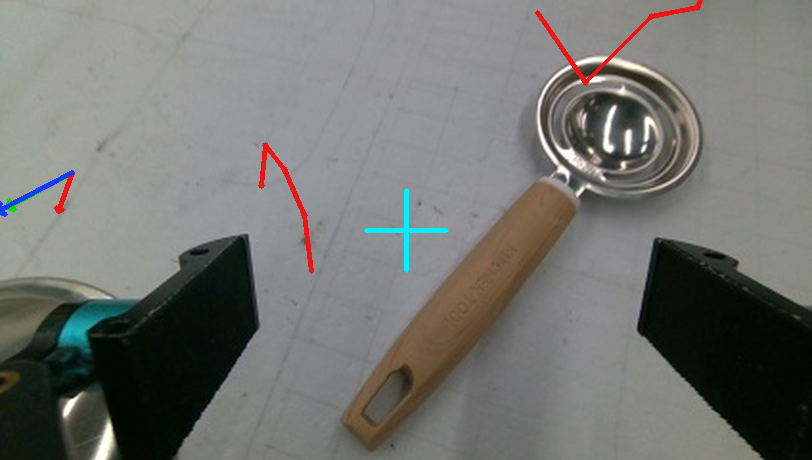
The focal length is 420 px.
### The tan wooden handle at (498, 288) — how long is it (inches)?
about 4.8in

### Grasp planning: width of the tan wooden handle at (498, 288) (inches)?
about 0.9in

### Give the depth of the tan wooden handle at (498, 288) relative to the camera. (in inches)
about 6.0in

